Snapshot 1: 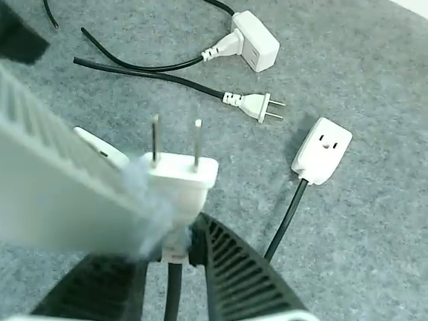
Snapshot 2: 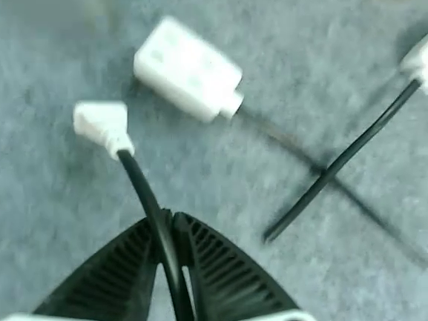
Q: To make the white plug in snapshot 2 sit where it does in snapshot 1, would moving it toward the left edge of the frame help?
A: No.
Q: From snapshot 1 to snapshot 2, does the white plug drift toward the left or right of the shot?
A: Left.
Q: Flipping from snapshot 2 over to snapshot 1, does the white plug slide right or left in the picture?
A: Right.
